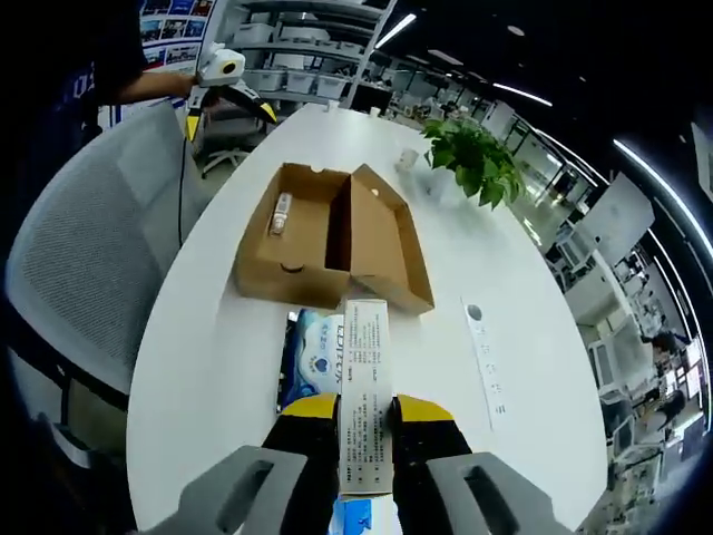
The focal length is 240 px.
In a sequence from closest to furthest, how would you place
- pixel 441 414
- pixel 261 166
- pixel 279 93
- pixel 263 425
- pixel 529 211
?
1. pixel 441 414
2. pixel 263 425
3. pixel 261 166
4. pixel 279 93
5. pixel 529 211

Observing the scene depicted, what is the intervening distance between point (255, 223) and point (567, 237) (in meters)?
3.515

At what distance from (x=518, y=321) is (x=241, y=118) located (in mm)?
2481

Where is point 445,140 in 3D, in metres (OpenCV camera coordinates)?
(0.232, -0.439, 0.589)

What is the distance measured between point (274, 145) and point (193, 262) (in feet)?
1.830

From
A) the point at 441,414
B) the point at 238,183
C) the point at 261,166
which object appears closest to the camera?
the point at 441,414

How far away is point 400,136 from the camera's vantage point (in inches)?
47.13

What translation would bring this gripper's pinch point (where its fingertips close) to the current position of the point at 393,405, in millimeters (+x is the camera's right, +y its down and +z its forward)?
(1, 4, -21)

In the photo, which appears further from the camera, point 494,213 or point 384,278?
point 494,213

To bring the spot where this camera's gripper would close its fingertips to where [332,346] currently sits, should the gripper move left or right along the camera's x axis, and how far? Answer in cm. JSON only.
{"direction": "left", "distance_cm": 5.2}

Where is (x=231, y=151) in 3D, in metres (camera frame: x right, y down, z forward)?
(-1.317, -1.292, 1.701)

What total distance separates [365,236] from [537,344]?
0.512 meters

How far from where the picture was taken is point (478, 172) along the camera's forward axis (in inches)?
22.56

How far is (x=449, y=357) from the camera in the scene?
379mm

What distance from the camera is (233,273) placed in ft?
1.113

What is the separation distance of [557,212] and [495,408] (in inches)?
238.88

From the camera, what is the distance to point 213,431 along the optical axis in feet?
0.650

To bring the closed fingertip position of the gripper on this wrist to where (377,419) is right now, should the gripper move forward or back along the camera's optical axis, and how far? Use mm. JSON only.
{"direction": "back", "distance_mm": 26}

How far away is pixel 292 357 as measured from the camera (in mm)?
268

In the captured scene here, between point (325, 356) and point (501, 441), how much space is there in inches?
13.94

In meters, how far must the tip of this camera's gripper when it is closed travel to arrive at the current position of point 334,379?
0.121

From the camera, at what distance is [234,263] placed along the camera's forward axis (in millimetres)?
350

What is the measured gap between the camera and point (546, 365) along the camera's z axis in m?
0.453

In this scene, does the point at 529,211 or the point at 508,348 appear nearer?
the point at 508,348

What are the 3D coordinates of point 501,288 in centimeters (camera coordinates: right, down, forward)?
(36.2, 0.7, 56.7)

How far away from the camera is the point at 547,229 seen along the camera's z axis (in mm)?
3707

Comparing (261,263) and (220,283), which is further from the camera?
(220,283)
